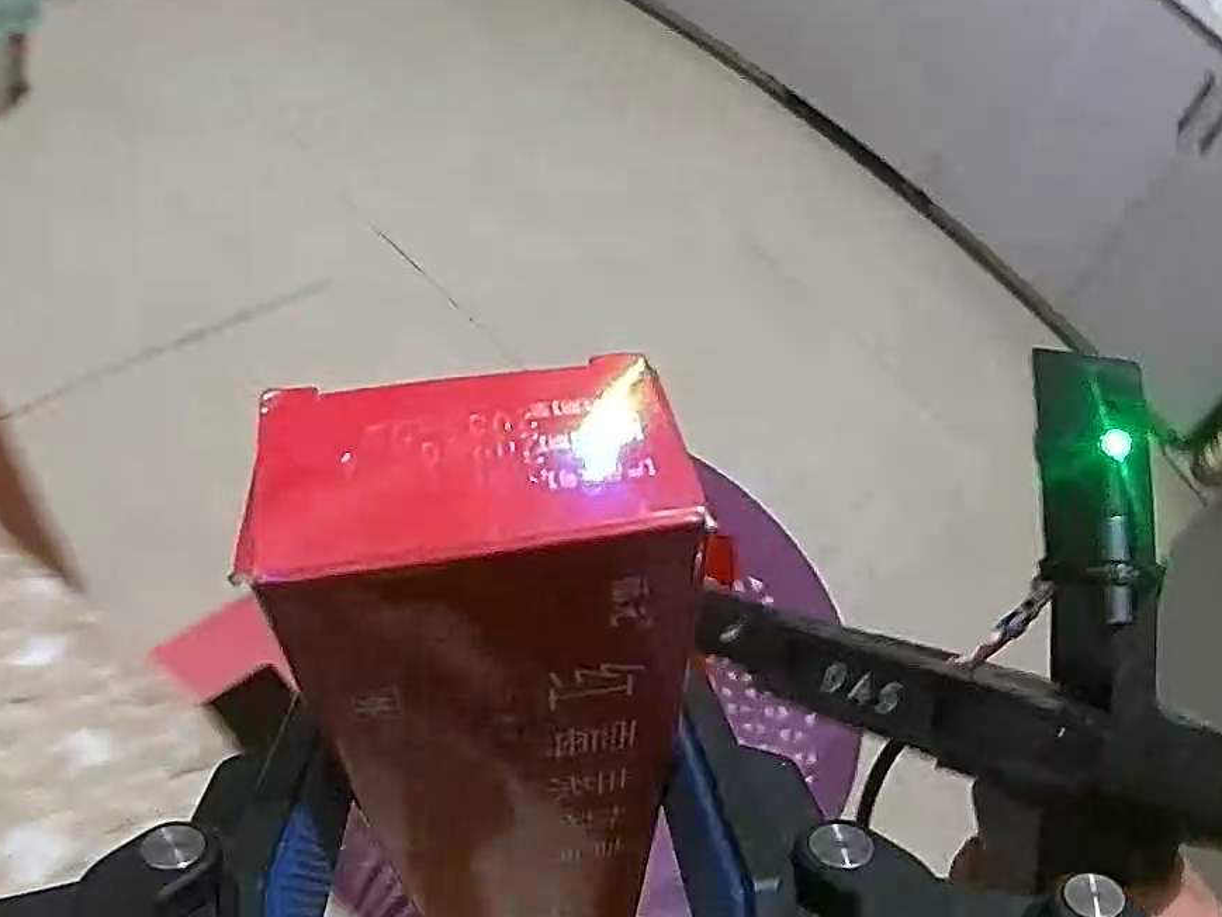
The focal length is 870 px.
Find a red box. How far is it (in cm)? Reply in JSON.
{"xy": [471, 566], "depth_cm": 7.5}
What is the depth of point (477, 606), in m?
0.079
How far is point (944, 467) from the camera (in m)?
1.179
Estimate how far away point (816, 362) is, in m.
1.223
